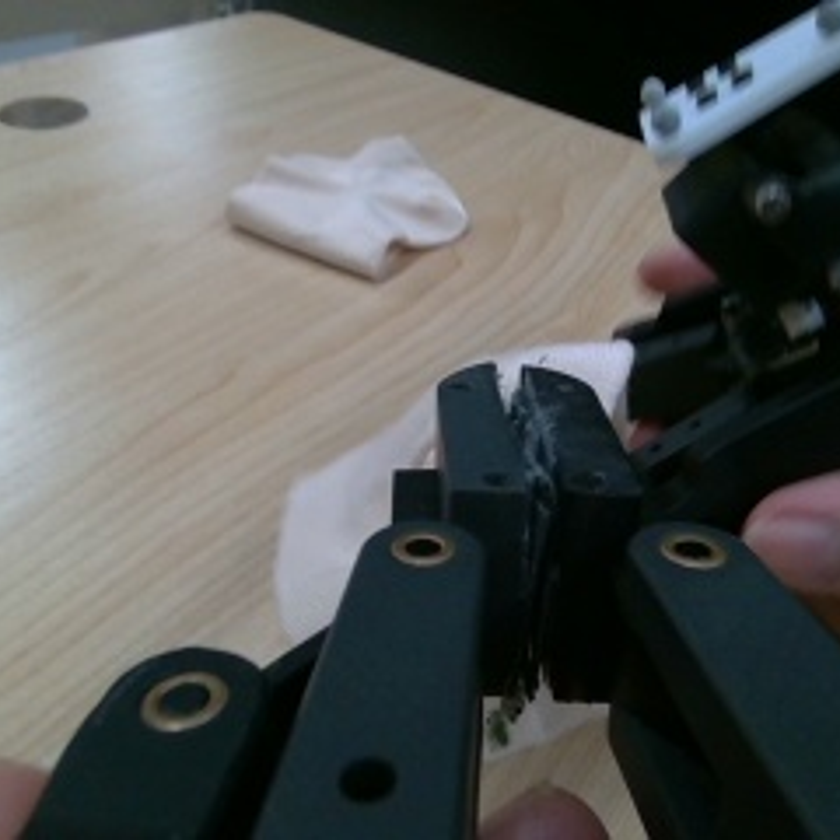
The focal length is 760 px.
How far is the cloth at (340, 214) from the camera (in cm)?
37.3
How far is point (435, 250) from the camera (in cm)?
36.0
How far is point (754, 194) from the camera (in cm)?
14.0
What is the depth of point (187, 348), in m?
0.288
